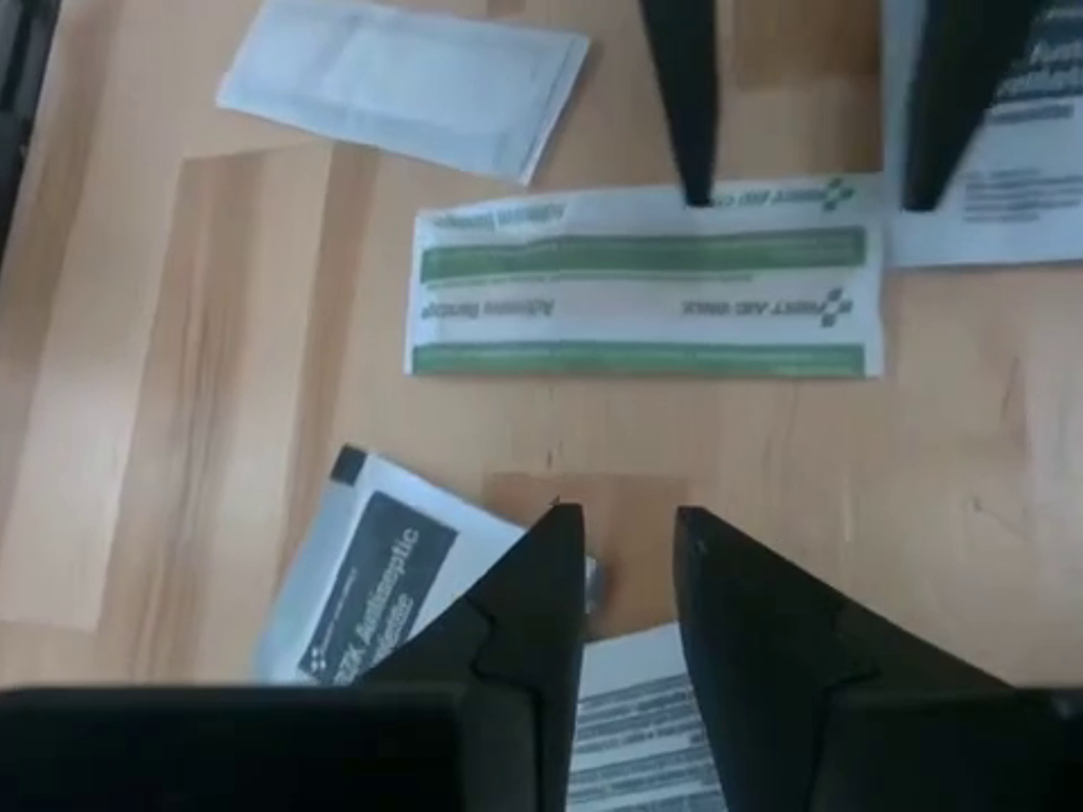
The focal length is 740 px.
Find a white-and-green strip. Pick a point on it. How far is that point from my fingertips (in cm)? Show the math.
Where the fingertips would meet: pixel (638, 532), depth ≈ 10.9 cm
White-and-green strip: pixel (639, 280), depth ≈ 13.6 cm
Ahead = object depth - fingertip depth = 13.6 - 10.9 = 2.7 cm
Right of the fingertips ≈ 0.3 cm
Down from the fingertips ≈ -4.2 cm
Total distance = √(ahead² + right² + down²) = √(2.7² + 0.3² + (-4.2)²) = 5.0 cm
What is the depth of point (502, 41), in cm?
15.8
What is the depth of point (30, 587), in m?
0.165
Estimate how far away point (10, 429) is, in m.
0.178
